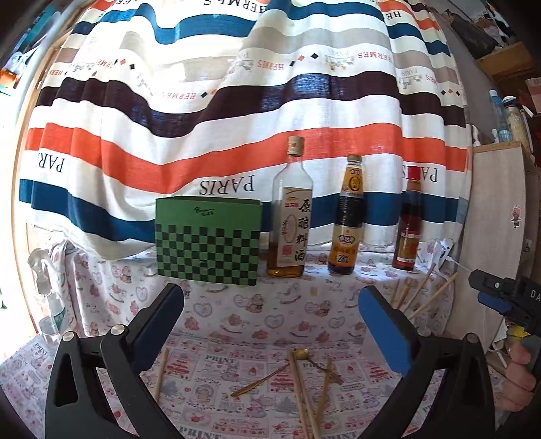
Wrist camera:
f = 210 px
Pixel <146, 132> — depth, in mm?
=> 357 mm.
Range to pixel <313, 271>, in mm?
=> 417 mm.
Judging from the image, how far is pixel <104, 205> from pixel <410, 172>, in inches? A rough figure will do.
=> 27 in.
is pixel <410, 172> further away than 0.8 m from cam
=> No.
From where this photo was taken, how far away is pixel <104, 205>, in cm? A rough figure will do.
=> 33 cm.
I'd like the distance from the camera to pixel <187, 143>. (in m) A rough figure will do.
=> 0.35 m.
